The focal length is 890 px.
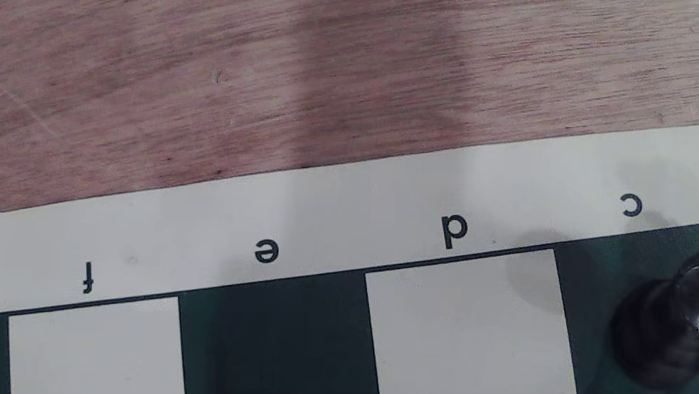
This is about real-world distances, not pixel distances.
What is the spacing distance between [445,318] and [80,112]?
0.298ft

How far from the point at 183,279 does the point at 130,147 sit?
33 millimetres

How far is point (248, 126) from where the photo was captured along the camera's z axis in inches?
7.26

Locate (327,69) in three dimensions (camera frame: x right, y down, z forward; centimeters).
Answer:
(-0.5, -2.7, 18.8)

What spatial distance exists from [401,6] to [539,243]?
0.06m

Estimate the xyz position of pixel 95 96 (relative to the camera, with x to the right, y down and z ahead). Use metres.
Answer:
(-0.056, -0.023, 0.190)

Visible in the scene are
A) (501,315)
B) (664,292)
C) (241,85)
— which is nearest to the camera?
(664,292)

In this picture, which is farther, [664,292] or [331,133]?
[331,133]

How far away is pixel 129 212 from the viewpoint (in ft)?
0.59

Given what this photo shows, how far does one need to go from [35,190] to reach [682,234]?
0.449 ft

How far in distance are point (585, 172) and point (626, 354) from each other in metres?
0.04

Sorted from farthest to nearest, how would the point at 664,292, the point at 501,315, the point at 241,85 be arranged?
1. the point at 241,85
2. the point at 501,315
3. the point at 664,292

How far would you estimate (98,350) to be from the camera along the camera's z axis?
0.553ft

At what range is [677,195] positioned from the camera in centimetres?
17.2

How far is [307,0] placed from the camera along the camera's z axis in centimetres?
19.4

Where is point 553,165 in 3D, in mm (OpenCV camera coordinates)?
(41, -7, 176)

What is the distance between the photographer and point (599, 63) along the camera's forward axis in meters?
0.18

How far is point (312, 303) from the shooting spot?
0.556 feet

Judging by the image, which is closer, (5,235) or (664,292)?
(664,292)

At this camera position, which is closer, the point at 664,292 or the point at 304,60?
the point at 664,292

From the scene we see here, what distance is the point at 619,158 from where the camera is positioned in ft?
0.58

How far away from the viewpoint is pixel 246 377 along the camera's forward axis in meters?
0.17
